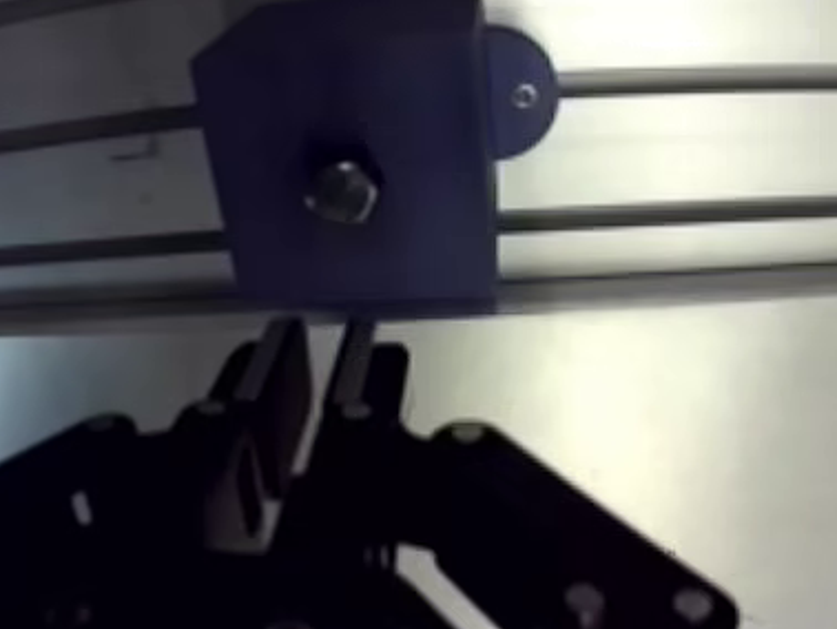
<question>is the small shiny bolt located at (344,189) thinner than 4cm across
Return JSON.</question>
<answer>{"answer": true}</answer>
